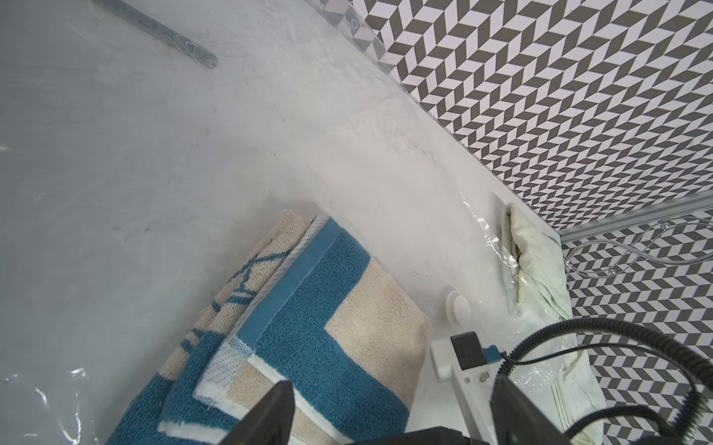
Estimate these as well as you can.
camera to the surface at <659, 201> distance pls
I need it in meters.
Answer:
The depth is 0.635 m.
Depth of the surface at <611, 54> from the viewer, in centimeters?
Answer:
Around 37.9 cm.
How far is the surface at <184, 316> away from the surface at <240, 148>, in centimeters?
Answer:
It comes to 15.2 cm.
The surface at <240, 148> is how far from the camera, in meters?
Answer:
Around 0.270 m.
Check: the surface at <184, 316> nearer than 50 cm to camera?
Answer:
Yes.
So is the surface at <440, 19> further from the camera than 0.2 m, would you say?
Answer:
Yes.
